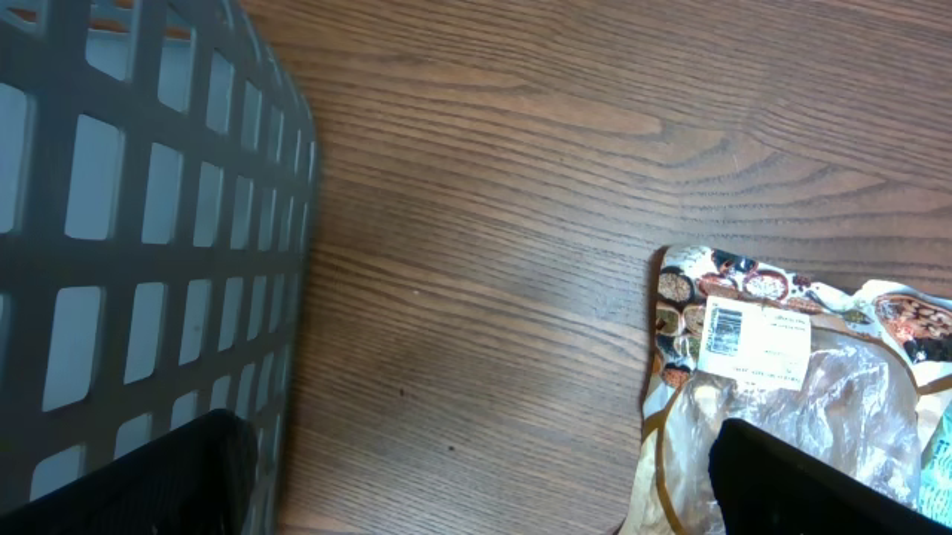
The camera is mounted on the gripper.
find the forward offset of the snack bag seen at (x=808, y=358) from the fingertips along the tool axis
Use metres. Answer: 0.127m
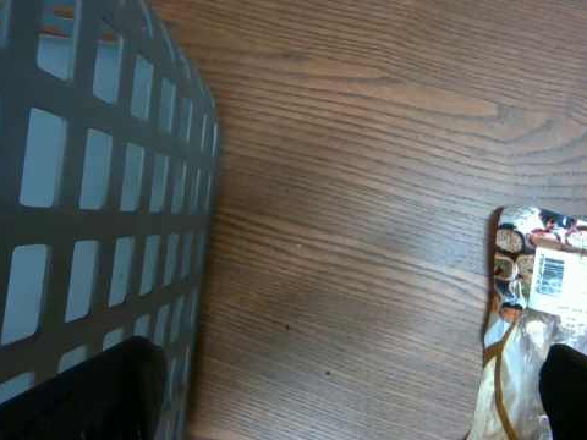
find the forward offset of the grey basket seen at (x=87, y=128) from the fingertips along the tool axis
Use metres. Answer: 0.054m
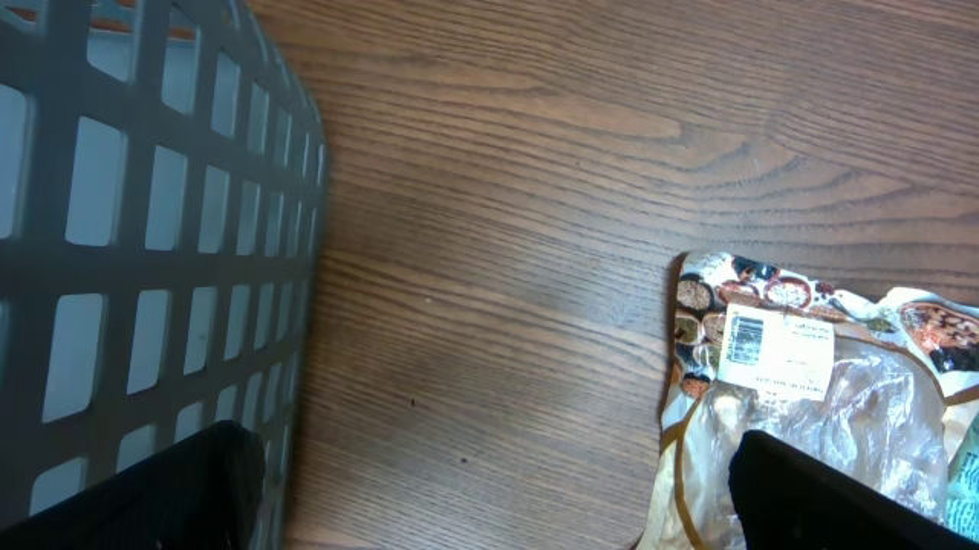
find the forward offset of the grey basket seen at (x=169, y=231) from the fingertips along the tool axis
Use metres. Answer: 0.058m
